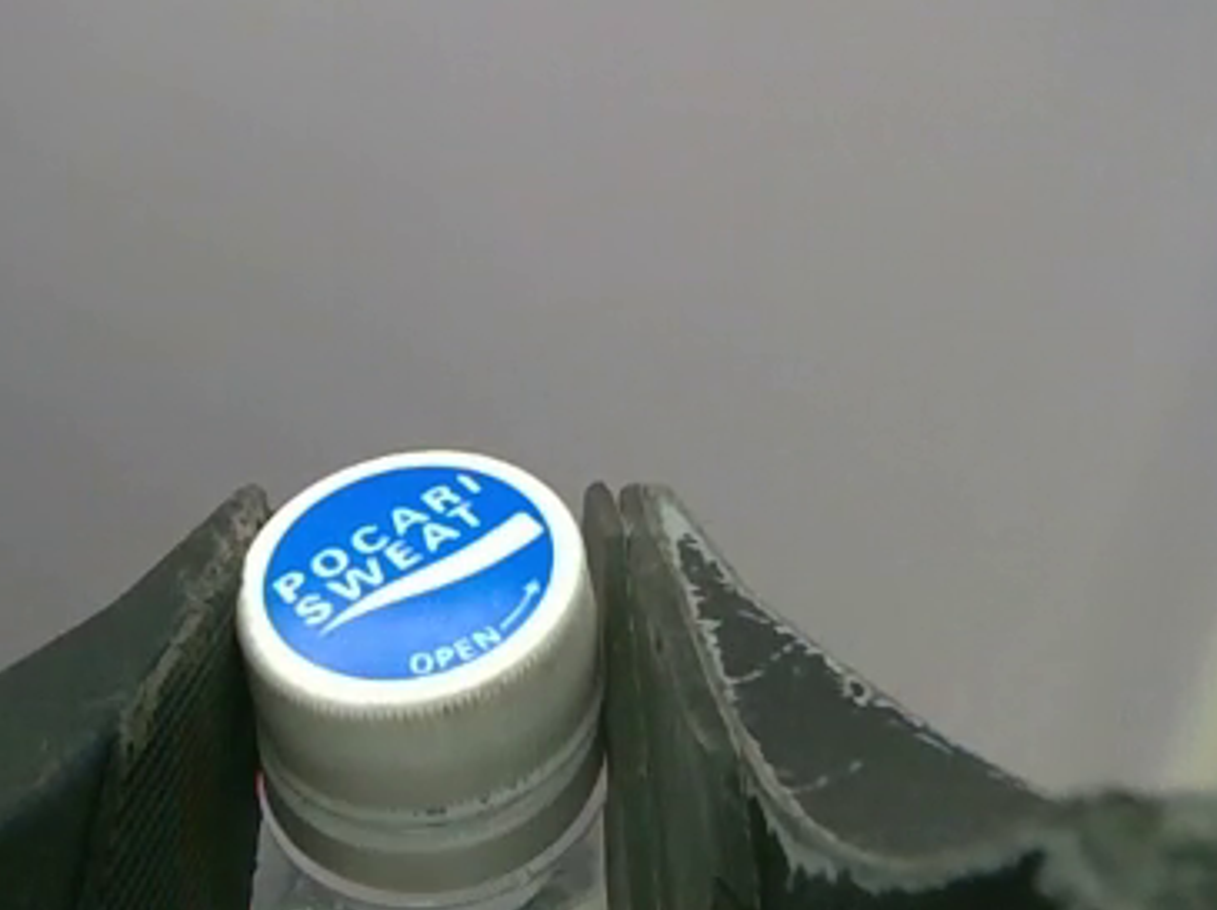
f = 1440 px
Input: Can I get the width of the white cap near (x=418, y=615)?
[A] 5 cm
[B] 3 cm
Output: B
Input: Depth estimate for the white cap near (x=418, y=615), please.
[A] 11 cm
[B] 7 cm
[C] 26 cm
[D] 17 cm
Output: A
